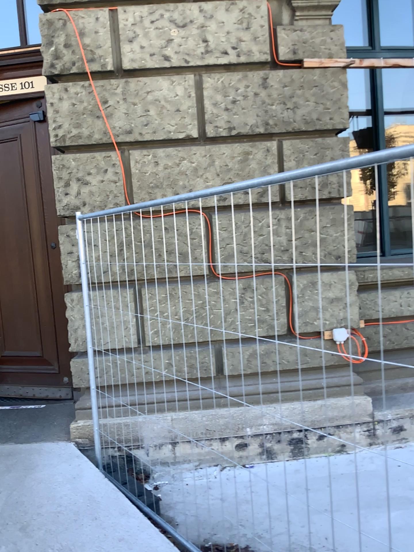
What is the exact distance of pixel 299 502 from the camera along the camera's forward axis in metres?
2.84

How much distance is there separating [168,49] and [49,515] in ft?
10.3

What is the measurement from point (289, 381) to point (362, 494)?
2.99 ft

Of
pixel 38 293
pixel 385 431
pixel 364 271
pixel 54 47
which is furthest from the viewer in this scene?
pixel 38 293

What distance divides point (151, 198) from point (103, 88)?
34.2 inches

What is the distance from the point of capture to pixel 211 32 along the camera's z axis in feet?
10.9

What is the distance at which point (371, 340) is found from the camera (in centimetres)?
387

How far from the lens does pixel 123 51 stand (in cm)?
331

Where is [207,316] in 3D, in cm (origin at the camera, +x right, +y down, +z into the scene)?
(1, 35, 338)

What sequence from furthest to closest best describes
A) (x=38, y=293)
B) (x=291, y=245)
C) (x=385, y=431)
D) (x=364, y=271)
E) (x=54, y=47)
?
(x=38, y=293) > (x=364, y=271) > (x=385, y=431) > (x=54, y=47) > (x=291, y=245)

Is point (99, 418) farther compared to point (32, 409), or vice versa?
point (32, 409)

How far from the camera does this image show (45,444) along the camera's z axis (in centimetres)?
335

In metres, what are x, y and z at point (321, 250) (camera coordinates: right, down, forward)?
(0.86, -0.15, 3.40)

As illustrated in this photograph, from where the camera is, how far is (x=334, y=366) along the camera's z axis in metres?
3.60

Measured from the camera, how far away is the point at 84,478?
2.89 m

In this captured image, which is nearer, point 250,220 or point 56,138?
point 250,220

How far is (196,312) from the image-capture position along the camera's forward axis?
11.1 ft

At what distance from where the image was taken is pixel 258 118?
338 cm

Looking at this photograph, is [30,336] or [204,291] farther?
[30,336]

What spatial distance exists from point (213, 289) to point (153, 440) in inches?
47.7

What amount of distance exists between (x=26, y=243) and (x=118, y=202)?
1481mm

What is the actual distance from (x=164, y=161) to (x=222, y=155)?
43 cm

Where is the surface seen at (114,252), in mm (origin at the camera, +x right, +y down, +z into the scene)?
(-599, -115, 2975)
